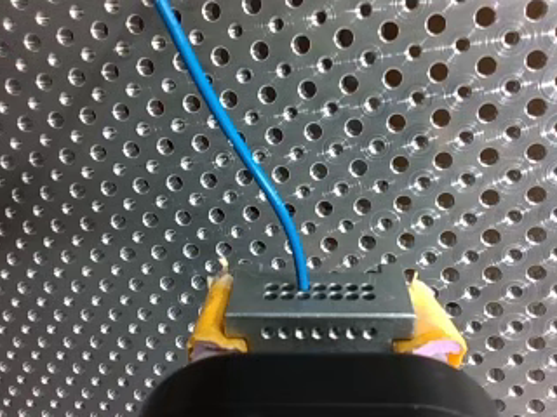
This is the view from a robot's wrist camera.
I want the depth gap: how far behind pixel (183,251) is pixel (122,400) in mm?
53 mm
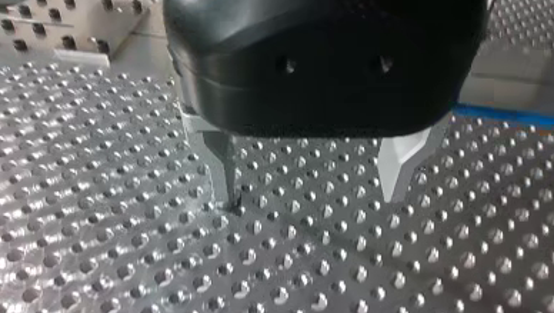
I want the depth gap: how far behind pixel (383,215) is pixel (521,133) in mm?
66 mm
